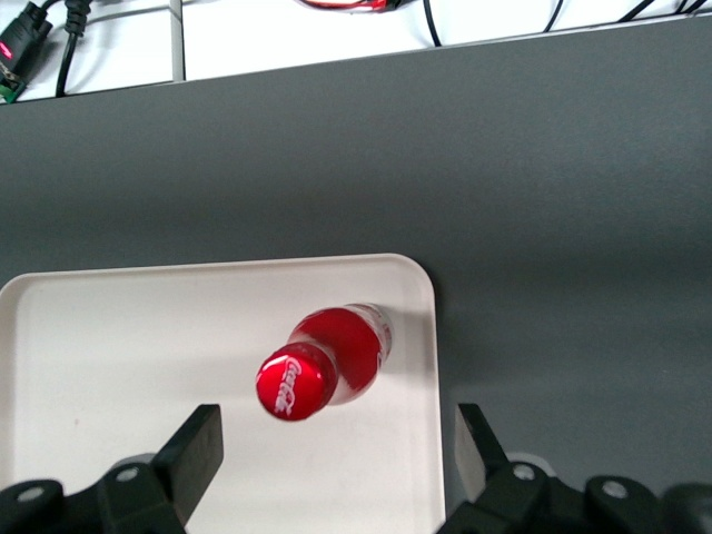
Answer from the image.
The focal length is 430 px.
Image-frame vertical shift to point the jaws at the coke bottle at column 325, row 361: up
